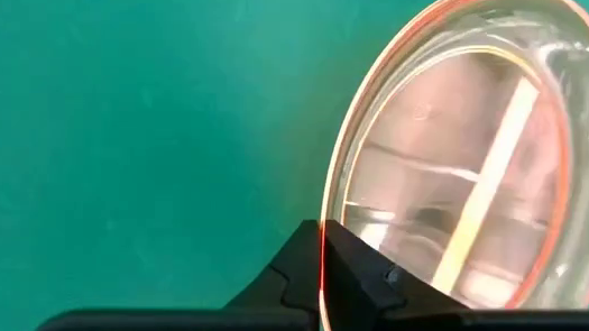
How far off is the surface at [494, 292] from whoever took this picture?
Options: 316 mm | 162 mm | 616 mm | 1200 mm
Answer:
162 mm
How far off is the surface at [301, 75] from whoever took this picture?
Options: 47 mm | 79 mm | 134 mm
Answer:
134 mm
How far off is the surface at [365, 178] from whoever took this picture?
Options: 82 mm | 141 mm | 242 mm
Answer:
141 mm
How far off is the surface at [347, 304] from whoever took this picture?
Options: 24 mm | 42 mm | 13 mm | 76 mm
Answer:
76 mm
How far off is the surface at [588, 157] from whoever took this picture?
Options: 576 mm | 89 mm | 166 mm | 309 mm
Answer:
166 mm
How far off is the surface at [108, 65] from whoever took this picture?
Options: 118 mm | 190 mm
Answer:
118 mm
